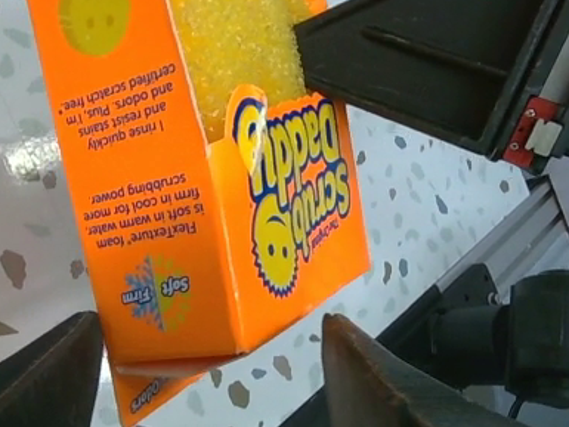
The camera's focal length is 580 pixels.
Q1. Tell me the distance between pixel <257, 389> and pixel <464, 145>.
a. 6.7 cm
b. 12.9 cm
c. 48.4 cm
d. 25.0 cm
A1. d

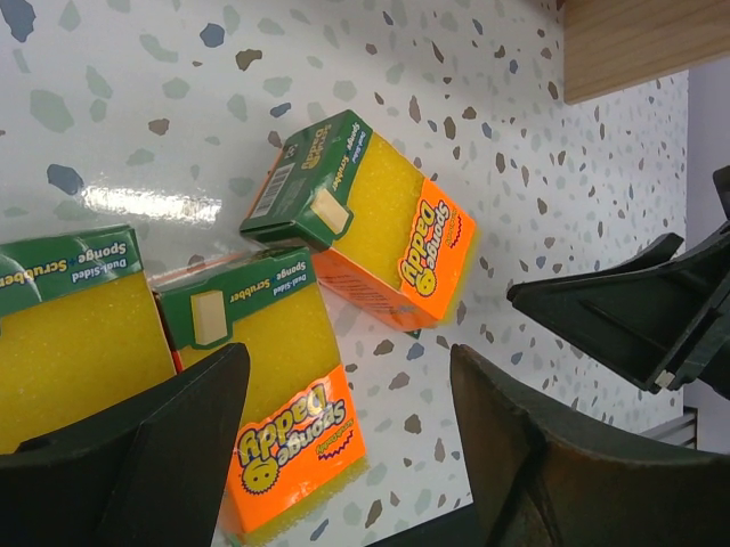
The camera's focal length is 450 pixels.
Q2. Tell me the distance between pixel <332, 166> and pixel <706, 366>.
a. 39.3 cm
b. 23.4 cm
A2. b

